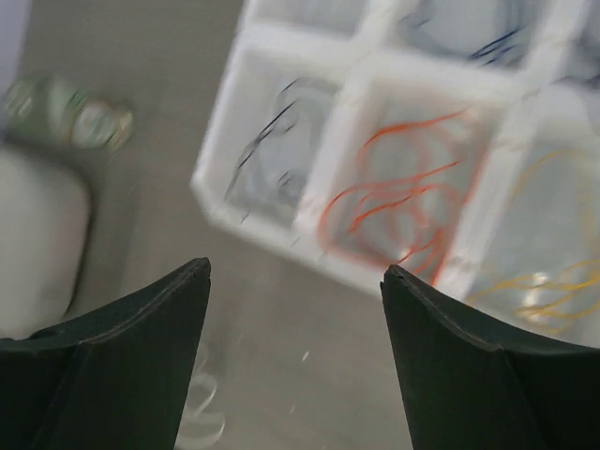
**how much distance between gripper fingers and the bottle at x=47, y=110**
The gap is 384 mm.

